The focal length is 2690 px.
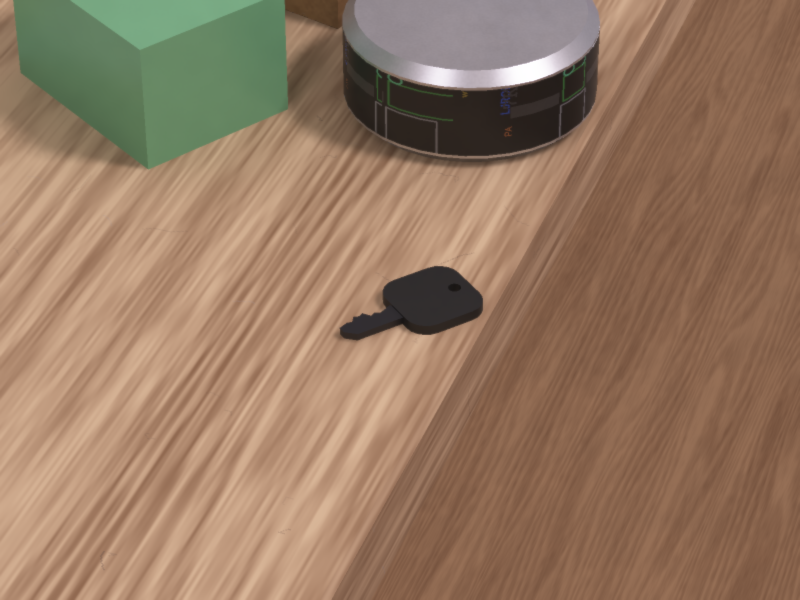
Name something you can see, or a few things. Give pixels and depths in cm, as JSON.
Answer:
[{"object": "can", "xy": [470, 73], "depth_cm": 85.6}]

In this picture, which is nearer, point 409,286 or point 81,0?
point 409,286

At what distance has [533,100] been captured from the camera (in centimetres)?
86.3

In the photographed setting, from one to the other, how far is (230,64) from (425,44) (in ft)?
0.210

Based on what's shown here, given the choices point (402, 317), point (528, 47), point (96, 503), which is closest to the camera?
point (96, 503)

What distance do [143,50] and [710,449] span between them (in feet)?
4.443

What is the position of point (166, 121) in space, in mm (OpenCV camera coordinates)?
(-75, -58, 869)

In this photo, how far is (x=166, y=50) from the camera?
0.854m

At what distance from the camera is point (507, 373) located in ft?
7.300

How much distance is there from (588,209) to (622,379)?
24.5 cm

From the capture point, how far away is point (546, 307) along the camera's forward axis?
229.7 cm

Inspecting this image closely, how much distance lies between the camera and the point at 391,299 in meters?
0.812

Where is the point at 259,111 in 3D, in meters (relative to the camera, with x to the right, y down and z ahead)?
(-0.047, -0.063, 0.894)

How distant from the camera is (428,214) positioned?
0.853 meters

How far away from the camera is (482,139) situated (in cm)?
86.7

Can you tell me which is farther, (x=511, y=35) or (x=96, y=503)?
(x=511, y=35)

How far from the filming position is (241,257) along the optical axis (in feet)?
2.739

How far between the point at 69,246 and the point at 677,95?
1.773 m
